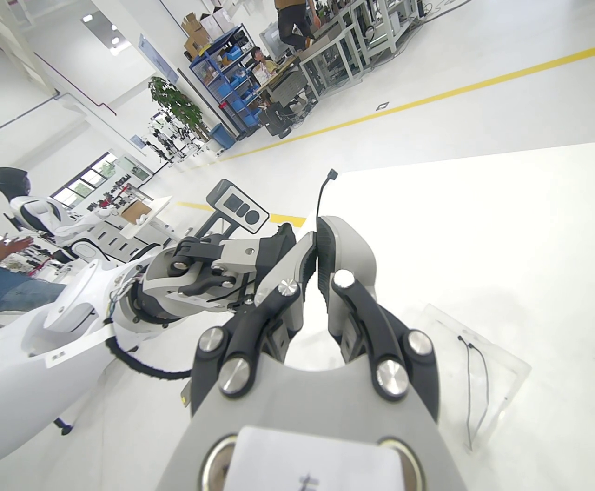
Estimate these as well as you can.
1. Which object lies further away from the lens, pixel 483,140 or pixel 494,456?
pixel 483,140
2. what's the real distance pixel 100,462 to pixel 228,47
around 568 cm
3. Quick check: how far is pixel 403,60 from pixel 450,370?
around 373 cm
